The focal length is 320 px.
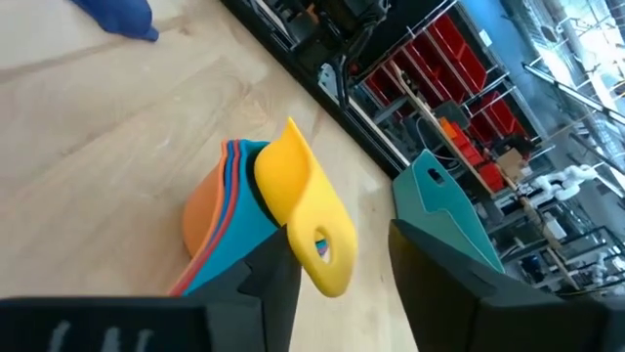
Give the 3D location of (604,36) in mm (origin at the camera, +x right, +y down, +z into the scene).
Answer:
(3159, -1541, 3415)

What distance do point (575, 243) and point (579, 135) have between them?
136.1cm

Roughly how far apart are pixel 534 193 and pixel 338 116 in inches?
122.52

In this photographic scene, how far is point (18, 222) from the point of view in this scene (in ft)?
0.422

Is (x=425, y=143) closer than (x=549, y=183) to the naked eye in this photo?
No

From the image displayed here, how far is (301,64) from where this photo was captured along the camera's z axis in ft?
1.554

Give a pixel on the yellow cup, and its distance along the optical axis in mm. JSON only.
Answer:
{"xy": [304, 211], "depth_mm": 102}

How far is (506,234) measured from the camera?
125.59 inches

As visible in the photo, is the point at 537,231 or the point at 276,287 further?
the point at 537,231

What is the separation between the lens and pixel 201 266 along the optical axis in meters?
0.117

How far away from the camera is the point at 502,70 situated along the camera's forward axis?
145.65 inches

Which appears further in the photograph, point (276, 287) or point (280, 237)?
point (280, 237)

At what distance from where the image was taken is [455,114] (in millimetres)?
3376

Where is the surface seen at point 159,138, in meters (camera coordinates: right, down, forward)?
(-0.104, -0.027, 0.212)

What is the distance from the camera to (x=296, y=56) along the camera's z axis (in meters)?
0.471

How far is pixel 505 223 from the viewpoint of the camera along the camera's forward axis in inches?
120.79

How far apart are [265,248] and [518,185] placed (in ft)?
11.905

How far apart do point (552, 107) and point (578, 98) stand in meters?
0.266
